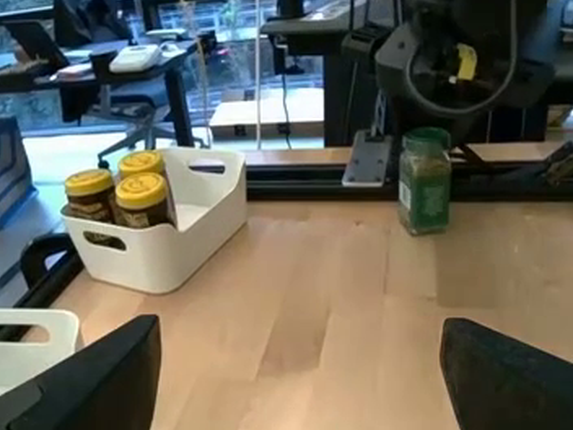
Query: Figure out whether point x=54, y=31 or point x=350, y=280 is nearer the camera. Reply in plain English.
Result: In the comparison between point x=350, y=280 and point x=54, y=31, the closer to the camera is point x=350, y=280.
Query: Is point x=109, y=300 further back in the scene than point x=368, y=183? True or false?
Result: false
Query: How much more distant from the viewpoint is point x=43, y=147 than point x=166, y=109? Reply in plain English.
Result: With point x=166, y=109 set to zero depth, point x=43, y=147 sits at 19.7 inches.
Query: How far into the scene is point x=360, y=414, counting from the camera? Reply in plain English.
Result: Seen from the camera, point x=360, y=414 lies at a depth of 14.8 inches.
